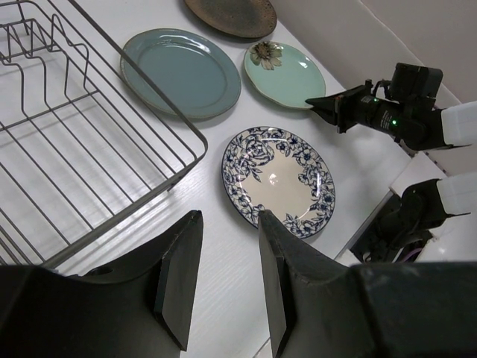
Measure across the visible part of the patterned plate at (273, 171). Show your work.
True size: about 21.1 cm
Edges: (222, 165), (335, 195)
Apparent size = sqrt((335 - 222)^2 + (195 - 165)^2) = 117 px
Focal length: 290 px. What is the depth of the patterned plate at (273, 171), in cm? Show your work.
Depth = focal length * true size / apparent size = 290 * 21.1 / 117 = 52.3 cm
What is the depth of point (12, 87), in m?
0.422
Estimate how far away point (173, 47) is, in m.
0.569
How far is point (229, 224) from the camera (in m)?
0.450
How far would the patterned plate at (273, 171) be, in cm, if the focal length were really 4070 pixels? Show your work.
Depth = focal length * true size / apparent size = 4070 * 21.1 / 117 = 734.0 cm
